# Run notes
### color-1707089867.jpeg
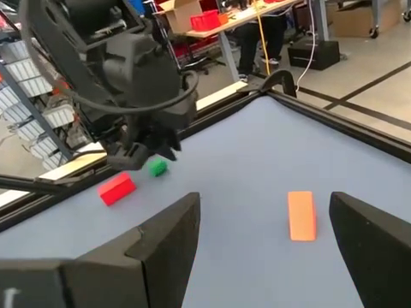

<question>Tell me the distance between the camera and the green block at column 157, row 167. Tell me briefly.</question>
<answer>About 52.7 centimeters.</answer>
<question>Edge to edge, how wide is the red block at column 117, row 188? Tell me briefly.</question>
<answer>About 4.0 centimeters across.</answer>
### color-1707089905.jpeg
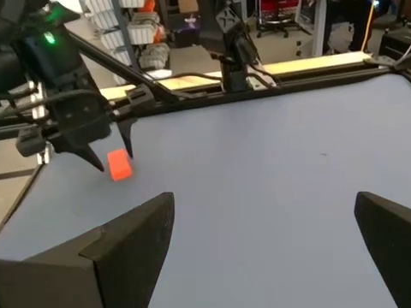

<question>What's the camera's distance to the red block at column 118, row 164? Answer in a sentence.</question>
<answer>The red block at column 118, row 164 sits about 42.1 centimeters away.</answer>
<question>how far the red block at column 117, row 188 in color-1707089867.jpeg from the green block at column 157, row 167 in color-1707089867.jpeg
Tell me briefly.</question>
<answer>Somewhere around 7.8 centimeters.</answer>
